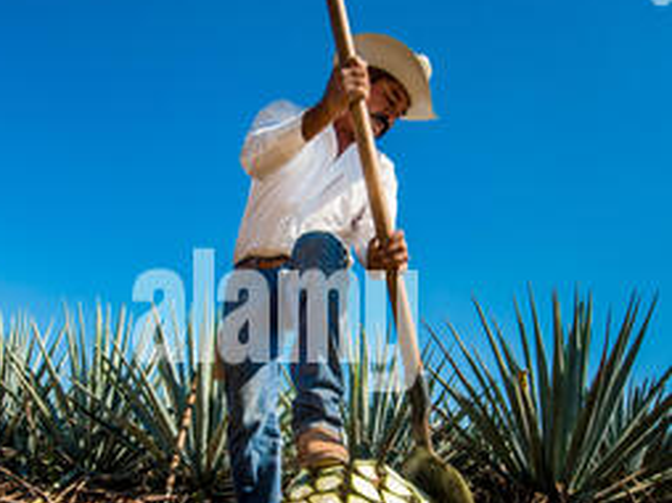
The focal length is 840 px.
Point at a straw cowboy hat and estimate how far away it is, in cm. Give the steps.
Position in the image: (400, 70)
Edges: (366, 33), (435, 117)
Span in the image = √((435 − 366)² + (117 − 33)²) = 109 px
Actual span ≈ 35.4 cm
Depth = focal length × actual span / span in the image = 840 × 35.4 / 109 = 272.8 cm
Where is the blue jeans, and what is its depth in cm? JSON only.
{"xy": [265, 371], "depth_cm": 267.1}
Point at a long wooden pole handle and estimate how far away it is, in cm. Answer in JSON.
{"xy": [369, 157], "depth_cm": 240.4}
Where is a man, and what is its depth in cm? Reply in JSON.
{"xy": [305, 250], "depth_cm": 259.0}
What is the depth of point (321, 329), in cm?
253.5
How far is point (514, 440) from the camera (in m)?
3.332
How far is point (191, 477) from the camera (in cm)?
398.8
